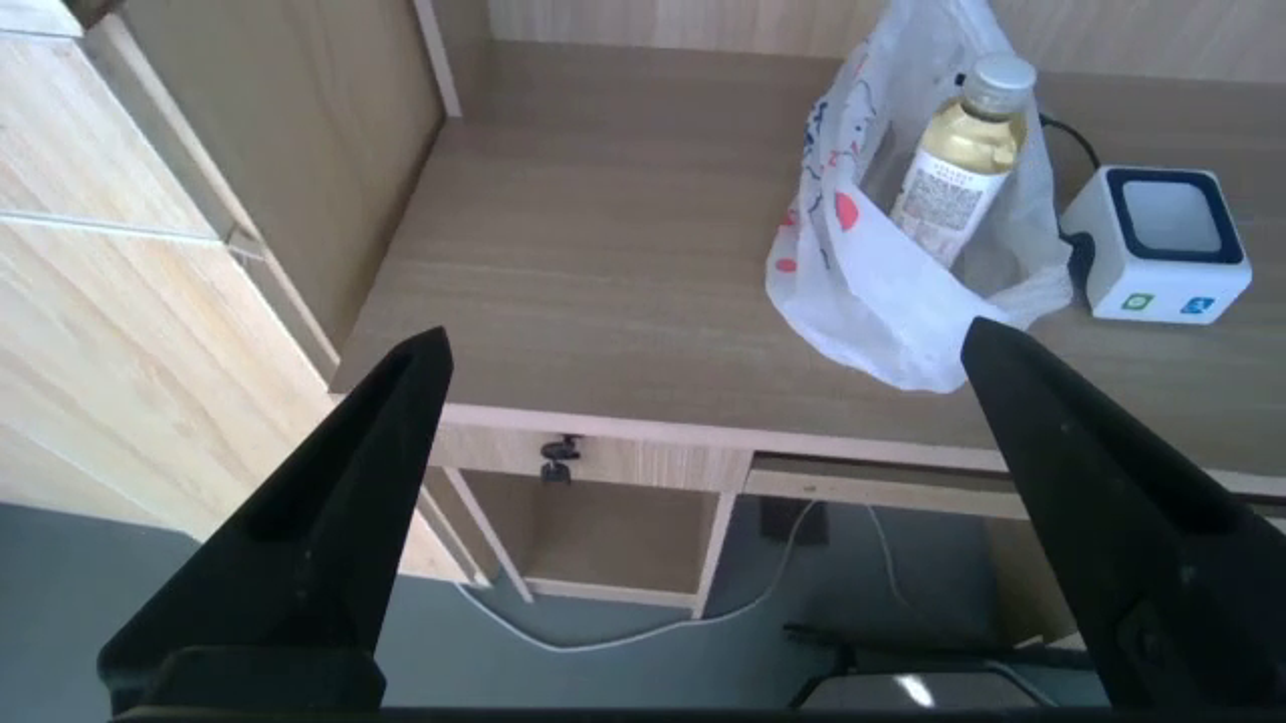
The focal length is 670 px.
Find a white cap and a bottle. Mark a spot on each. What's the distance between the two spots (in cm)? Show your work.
White cap: pixel (1001, 77), depth ≈ 39.3 cm
Bottle: pixel (975, 133), depth ≈ 41.5 cm
Offset across the image ≈ 2.6 cm
Depth offset = 41.5 - 39.3 = 2.2 cm
Total distance = √(offset across the image² + depth offset²) = √(2.6² + 2.2²) = 3.4 cm
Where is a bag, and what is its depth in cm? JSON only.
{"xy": [865, 294], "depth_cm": 44.5}
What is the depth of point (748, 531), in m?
1.13
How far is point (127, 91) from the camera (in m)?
0.33
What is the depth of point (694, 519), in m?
1.02
